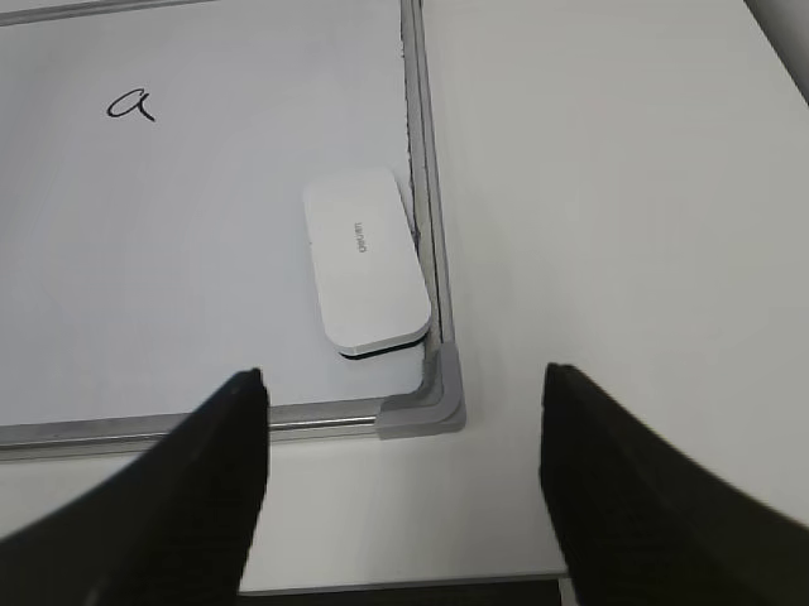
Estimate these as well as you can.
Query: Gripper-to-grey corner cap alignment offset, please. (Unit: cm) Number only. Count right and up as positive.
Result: 1.9, -12.5
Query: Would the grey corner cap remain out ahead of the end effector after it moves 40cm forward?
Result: Nope.
